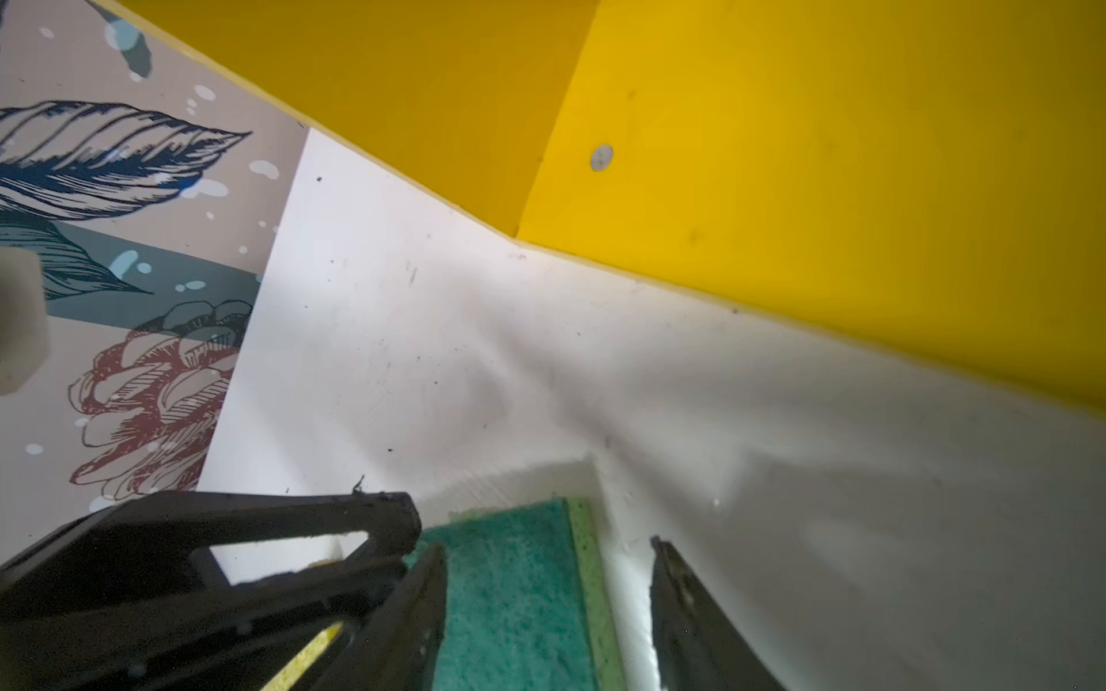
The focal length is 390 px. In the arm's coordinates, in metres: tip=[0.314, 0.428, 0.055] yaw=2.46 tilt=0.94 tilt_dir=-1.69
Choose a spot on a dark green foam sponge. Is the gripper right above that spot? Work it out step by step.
Dark green foam sponge: pixel (527, 610)
Spot straight below the gripper: (628, 538)
Offset right in the image ≈ -0.032 m
Offset up in the image ≈ -0.022 m
Image right, in the arm's axes = (cos(yaw), sin(yaw)) = (cos(2.46), sin(2.46)) = (-0.777, 0.630)
Image up, in the arm's axes = (-sin(yaw), cos(yaw)) = (-0.630, -0.777)
Move = offset right × image right + offset up × image up = -0.032 × (-0.777, 0.630) + (-0.022) × (-0.630, -0.777) = (0.039, -0.003) m
Goal = tip + move = (0.314, 0.428) + (0.039, -0.003) = (0.353, 0.425) m
Distance to move = √(0.039² + (-0.003)²) = 0.039 m
Lined up (within 0.02 m)? 0.039 ≥ 0.02, so no
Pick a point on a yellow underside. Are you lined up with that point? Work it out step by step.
Yellow underside: pixel (854, 174)
Spot straight below the gripper: (628, 538)
Offset right in the image ≈ 0.075 m
Offset up in the image ≈ 0.088 m
Image right, in the arm's axes = (cos(yaw), sin(yaw)) = (cos(2.46), sin(2.46)) = (-0.777, 0.630)
Image up, in the arm's axes = (-sin(yaw), cos(yaw)) = (-0.630, -0.777)
Move = offset right × image right + offset up × image up = 0.075 × (-0.777, 0.630) + 0.088 × (-0.630, -0.777) = (-0.114, -0.021) m
Goal = tip + move = (0.314, 0.428) + (-0.114, -0.021) = (0.200, 0.407) m
Distance to move = √((-0.114)² + (-0.021)²) = 0.116 m
Lined up (within 0.02 m)? 0.116 ≥ 0.02, so no
